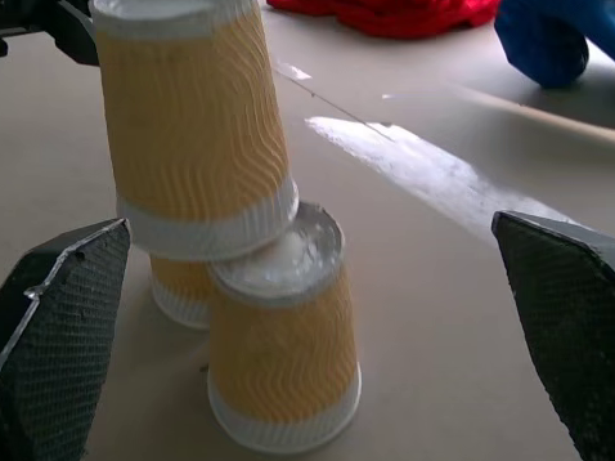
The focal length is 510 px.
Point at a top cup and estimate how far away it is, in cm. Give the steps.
Location: (207, 192)
Edge pixels: (106, 129), (276, 103)
Apparent span = √((276 - 106)² + (129 - 103)²) = 172 px
Real span ≈ 5.6 cm
Depth = focal length × real span / apparent span = 510 × 5.6 / 172 = 16.6 cm
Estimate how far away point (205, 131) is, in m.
0.154
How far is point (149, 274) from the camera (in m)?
0.285
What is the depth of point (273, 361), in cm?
17.7
